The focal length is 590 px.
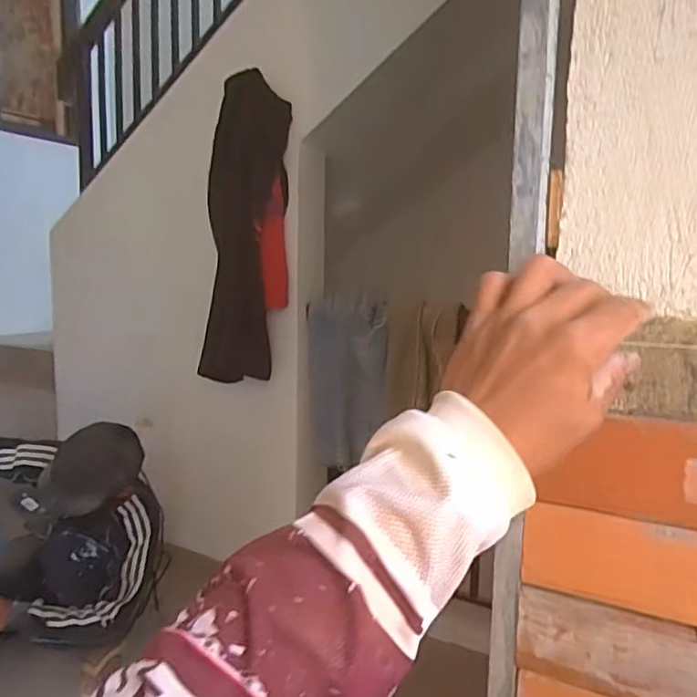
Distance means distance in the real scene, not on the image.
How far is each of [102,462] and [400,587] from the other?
50.17 inches

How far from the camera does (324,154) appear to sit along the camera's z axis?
1.665 m

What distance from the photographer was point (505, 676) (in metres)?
0.428

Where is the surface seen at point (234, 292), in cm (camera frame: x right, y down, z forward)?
(-32.4, -15.9, 166.4)

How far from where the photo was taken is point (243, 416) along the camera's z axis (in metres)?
2.356

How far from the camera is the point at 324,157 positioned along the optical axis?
1.663 m

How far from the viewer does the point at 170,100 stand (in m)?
1.912

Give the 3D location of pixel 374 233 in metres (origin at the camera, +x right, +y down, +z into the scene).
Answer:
(0.082, -0.365, 1.859)

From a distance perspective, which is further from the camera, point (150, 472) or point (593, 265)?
point (150, 472)

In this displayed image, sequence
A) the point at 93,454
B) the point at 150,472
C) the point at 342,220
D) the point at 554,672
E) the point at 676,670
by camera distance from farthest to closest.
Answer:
the point at 150,472
the point at 342,220
the point at 93,454
the point at 554,672
the point at 676,670

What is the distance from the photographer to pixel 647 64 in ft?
1.203

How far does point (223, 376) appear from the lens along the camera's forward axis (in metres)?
1.723

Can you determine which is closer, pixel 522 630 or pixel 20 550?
pixel 522 630

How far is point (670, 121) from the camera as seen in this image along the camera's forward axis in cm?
36.3

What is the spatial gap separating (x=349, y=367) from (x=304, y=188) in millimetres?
513

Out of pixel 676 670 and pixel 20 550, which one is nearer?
pixel 676 670

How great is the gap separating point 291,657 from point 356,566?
0.151ft

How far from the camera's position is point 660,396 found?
38.2 cm

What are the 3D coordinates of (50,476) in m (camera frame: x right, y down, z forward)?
(-0.680, 0.292, 1.340)

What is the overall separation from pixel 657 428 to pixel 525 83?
236mm

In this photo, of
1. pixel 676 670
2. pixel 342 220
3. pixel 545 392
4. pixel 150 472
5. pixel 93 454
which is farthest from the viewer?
pixel 150 472

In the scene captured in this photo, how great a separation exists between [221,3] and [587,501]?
6.161ft

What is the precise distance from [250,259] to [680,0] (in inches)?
54.48
